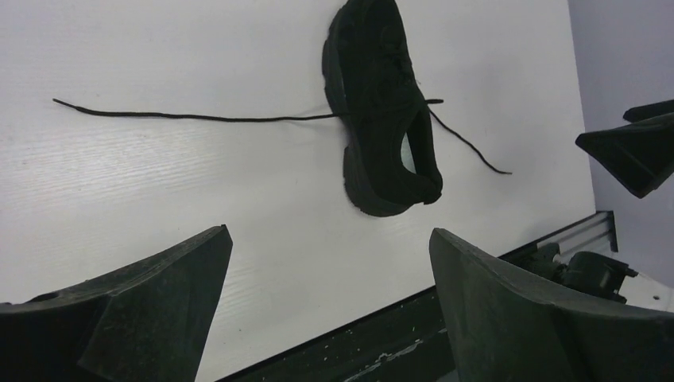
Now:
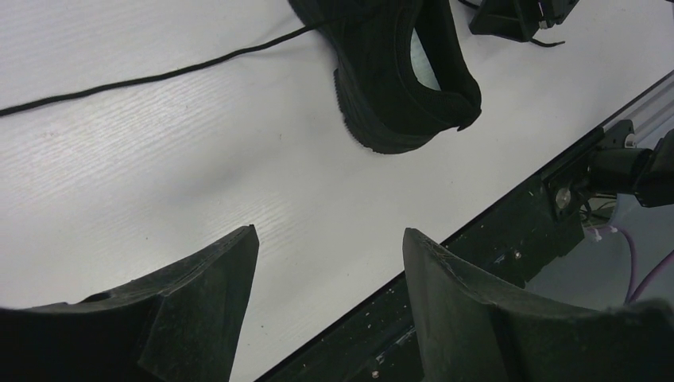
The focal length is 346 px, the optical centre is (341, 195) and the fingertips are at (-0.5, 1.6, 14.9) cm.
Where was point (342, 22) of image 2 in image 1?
[361, 116]
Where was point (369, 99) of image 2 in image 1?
[367, 171]
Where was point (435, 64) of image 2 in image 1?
[415, 159]
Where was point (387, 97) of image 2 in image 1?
[380, 171]
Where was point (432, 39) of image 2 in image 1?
[417, 142]
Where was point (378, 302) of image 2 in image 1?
[337, 339]
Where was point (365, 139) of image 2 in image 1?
[357, 200]
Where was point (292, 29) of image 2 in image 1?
[324, 113]
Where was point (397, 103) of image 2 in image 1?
[387, 177]
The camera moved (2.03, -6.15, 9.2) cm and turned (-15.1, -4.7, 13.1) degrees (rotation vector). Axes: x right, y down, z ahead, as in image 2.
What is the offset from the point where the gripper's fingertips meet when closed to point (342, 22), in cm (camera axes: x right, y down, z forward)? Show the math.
In image 1: (361, 116)
Lens distortion: small
Corrected for the turn = (361, 116) rotated by (15.1, 4.7, -13.1) degrees = (361, 5)
Parallax in x = 361 − 342 = 19 px
Pixels from centre = 361 − 341 = 20 px
Depth = (focal length × move right − pixels from centre × move ahead) ÷ parallax = (346 × 2.03 − 20 × 9.2) ÷ 19 = (702.38 − 184) ÷ 19 = 518.38 ÷ 19 = 27.3 cm
Right of the camera = (x − centre x) × depth ÷ focal length = (342 − 341) × 27.3 ÷ 346 = 0.1 cm
Down from the camera = (y − centre y) × depth ÷ focal length = (22 − 195) × 27.3 ÷ 346 = -13.7 cm
From the fingertips = (right, down, depth) − fingertips = (0.1, -13.7, 27.3) − (-0.5, 1.6, 14.9) = (0.6, -15.3, 12.4) cm
Between the fingers? no
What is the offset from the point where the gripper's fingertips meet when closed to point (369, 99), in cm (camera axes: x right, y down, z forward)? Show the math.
In image 1: (367, 171)
Lens distortion: small
Corrected for the turn = (367, 171) rotated by (15.1, 4.7, -13.1) degrees = (381, 66)
Parallax in y = 66 − 99 = -33 px
Pixels from centre = 66 − 195 = -129 px
Depth = (focal length × move down − pixels from centre × move ahead) ÷ parallax = (346 × (-6.15) − (-129) × 9.2) ÷ (-33) = (-2127.9 − (-1186.8)) ÷ (-33) = -941.1 ÷ (-33) = 28.5 cm
Right of the camera = (x − centre x) × depth ÷ focal length = (369 − 341) × 28.5 ÷ 346 = 2.3 cm
Down from the camera = (y − centre y) × depth ÷ focal length = (99 − 195) × 28.5 ÷ 346 = -7.9 cm
From the fingertips = (right, down, depth) − fingertips = (2.3, -7.9, 28.5) − (-0.5, 1.6, 14.9) = (2.8, -9.5, 13.6) cm
Between the fingers? no
